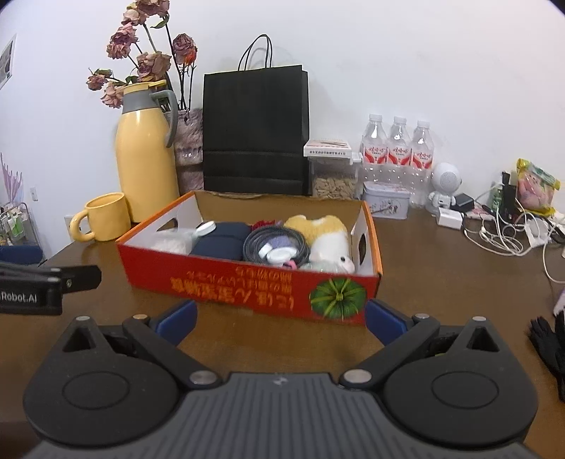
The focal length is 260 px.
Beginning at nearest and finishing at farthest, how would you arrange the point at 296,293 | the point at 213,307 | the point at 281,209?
the point at 296,293 < the point at 213,307 < the point at 281,209

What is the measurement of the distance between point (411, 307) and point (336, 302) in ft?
0.38

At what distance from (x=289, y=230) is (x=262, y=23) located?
0.57m

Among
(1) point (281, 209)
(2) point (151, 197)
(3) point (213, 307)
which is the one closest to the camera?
(3) point (213, 307)

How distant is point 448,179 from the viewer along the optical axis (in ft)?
1.77

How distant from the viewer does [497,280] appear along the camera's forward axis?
1.065ft

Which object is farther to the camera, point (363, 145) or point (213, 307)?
point (363, 145)

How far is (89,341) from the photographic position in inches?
2.59

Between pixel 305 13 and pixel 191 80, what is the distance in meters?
0.37

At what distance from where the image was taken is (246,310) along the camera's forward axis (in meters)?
0.30

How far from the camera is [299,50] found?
1.795ft

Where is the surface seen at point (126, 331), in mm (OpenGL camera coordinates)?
(-53, -32, -74)

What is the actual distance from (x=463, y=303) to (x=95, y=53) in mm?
1284

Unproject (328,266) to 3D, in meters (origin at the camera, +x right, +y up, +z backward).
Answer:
(0.053, -0.034, -0.297)

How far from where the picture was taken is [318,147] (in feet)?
1.64

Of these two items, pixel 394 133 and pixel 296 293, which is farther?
pixel 394 133

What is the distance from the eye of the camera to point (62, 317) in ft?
0.84

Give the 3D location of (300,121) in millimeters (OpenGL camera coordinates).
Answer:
(39, 245, -523)

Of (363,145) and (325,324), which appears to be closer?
(325,324)

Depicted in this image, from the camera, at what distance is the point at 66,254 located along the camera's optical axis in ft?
1.33

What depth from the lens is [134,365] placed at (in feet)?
0.17

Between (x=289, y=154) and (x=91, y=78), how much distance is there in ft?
2.00

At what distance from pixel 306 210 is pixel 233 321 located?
0.25 meters
